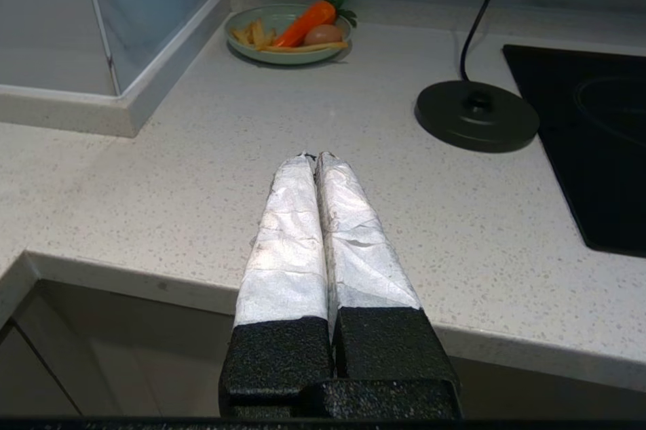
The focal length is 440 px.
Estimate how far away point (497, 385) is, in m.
0.35
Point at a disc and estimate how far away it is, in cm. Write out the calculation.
Pixel: (471, 113)
Edge pixels: (417, 101), (536, 131)
Size in pixels = sqrt((536 - 417)^2 + (131 - 101)^2) = 123 px
Real size: about 13.4 cm
Depth = focal length * real size / size in pixels = 440 * 13.4 / 123 = 47.9 cm
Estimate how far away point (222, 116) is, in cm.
52.9
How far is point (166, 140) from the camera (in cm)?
49.2
